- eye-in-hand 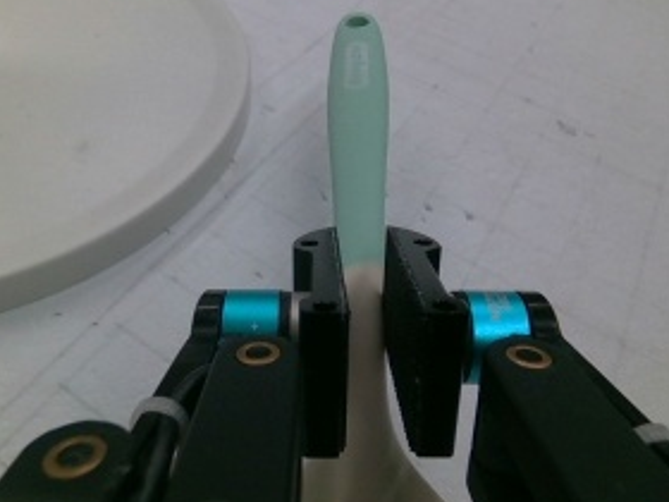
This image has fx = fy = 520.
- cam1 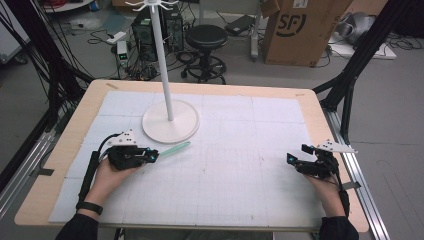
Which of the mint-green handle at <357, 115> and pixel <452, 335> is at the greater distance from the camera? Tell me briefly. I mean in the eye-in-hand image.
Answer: Looks like the mint-green handle at <357, 115>.
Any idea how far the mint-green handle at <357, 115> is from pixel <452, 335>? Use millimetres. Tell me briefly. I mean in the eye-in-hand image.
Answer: About 77 mm, straight-line.
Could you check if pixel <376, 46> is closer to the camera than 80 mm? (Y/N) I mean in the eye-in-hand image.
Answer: N
